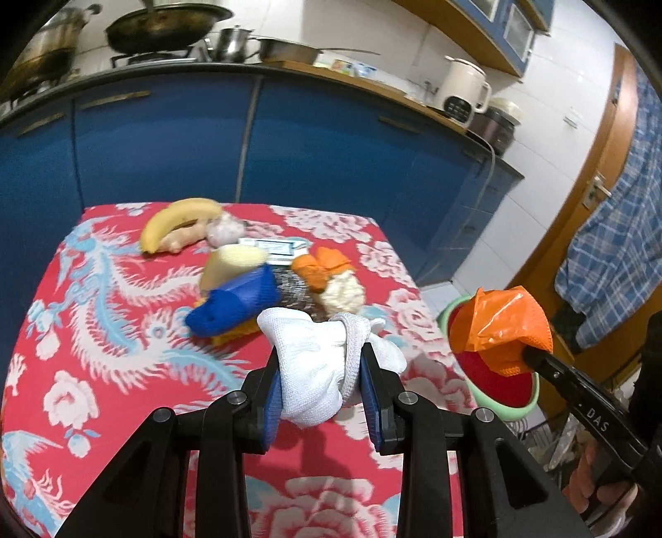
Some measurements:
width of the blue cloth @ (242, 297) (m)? About 0.034 m across.
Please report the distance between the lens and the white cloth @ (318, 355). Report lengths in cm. Roughly 10.2 cm.
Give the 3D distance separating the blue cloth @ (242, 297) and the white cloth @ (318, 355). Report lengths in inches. Best guess: 4.4 in.
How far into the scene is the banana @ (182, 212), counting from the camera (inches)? It's 12.4 in away.
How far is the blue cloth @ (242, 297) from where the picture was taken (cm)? About 19.5 cm from the camera.
